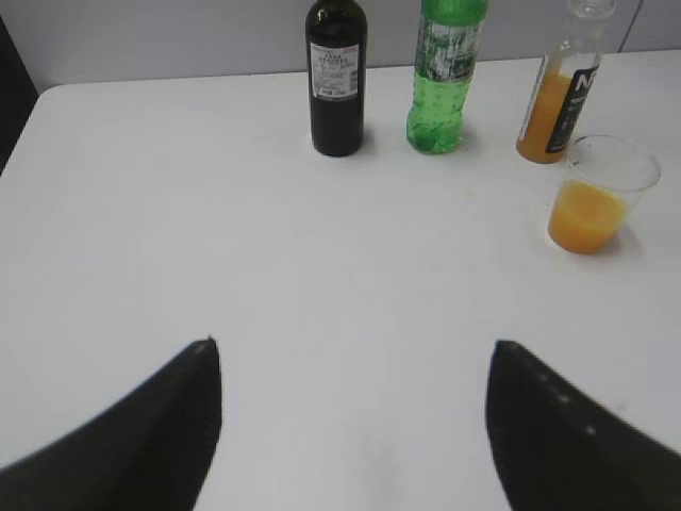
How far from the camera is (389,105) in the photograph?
65.1 cm

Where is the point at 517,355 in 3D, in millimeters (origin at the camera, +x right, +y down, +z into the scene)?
(36, 24, 108)

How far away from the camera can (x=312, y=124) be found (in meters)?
0.569

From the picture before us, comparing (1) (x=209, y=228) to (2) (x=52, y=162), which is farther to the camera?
(2) (x=52, y=162)

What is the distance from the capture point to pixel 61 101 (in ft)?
2.141

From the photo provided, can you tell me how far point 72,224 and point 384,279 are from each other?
0.306 meters

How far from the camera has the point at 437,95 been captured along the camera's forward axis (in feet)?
1.743

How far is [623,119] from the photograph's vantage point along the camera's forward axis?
24.74 inches

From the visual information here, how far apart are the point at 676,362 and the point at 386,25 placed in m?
0.495

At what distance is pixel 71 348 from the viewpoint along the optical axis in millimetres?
419

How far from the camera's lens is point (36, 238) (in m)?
0.498

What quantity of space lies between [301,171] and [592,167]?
286 millimetres

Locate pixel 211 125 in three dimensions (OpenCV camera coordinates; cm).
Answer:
(-15.4, -13.3, 62.3)

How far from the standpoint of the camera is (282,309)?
44.4 cm

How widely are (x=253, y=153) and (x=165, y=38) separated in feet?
0.674

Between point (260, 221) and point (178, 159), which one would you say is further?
point (178, 159)

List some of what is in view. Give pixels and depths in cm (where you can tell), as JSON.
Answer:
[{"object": "uncapped NFC orange juice", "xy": [561, 89], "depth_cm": 51.4}, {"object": "green bottle", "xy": [444, 75], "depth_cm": 51.1}, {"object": "transparent cup", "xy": [598, 194]}]

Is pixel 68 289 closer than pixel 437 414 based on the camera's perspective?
No
